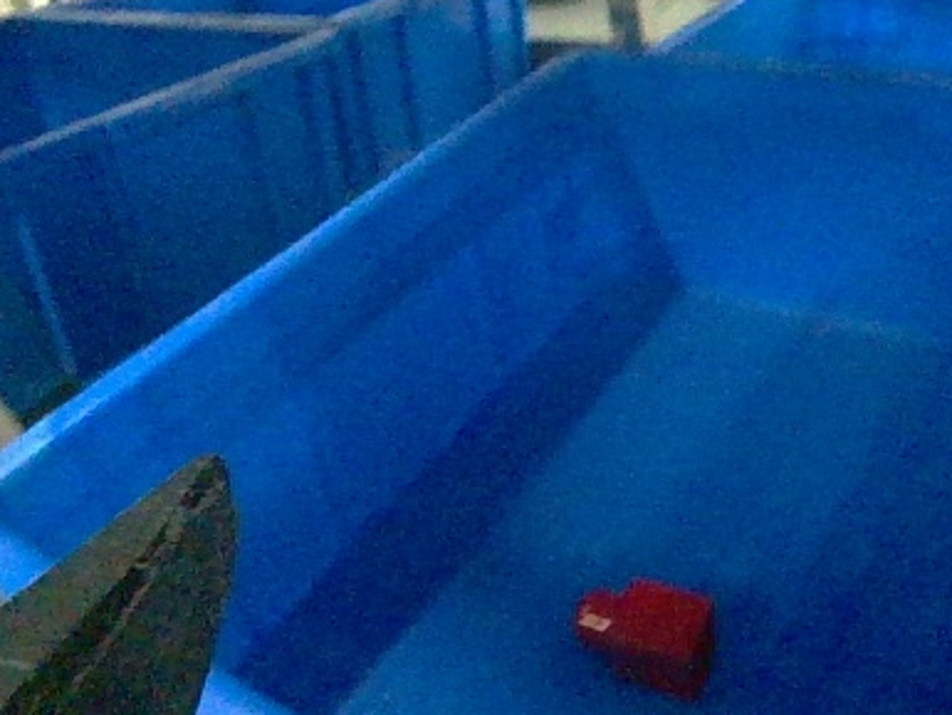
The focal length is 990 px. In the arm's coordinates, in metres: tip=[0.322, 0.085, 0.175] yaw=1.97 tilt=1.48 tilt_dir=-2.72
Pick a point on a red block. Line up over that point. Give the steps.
Red block: pixel (654, 634)
Where the gripper would land: below the image
Gap right in the image ≈ -0.026 m
Gap up in the image ≈ 0.180 m
Image right, in the arm's axes = (cos(yaw), sin(yaw)) = (cos(1.97), sin(1.97)) = (-0.389, 0.921)
Image up, in the arm's axes = (-sin(yaw), cos(yaw)) = (-0.921, -0.389)
Move = gap right × image right + gap up × image up = -0.026 × (-0.389, 0.921) + 0.180 × (-0.921, -0.389) = (-0.156, -0.094) m
Target = tip + move = (0.322, 0.085) + (-0.156, -0.094) = (0.166, -0.009) m
Distance to move = √((-0.156)² + (-0.094)²) = 0.182 m
Lined up already (within 0.02 m)? 0.182 ≥ 0.02, so no
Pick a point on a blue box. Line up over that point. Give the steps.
Blue box: pixel (364, 377)
Where the gripper would land: below the image
Gap right in the image ≈ -0.151 m
Gap up in the image ≈ 0.295 m
Image right, in the arm's axes = (cos(yaw), sin(yaw)) = (cos(1.97), sin(1.97)) = (-0.389, 0.921)
Image up, in the arm's axes = (-sin(yaw), cos(yaw)) = (-0.921, -0.389)
Move = gap right × image right + gap up × image up = -0.151 × (-0.389, 0.921) + 0.295 × (-0.921, -0.389) = (-0.213, -0.254) m
Target = tip + move = (0.322, 0.085) + (-0.213, -0.254) = (0.109, -0.169) m
Distance to move = √((-0.213)² + (-0.254)²) = 0.331 m
Lined up already (within 0.02 m)? 0.331 ≥ 0.02, so no
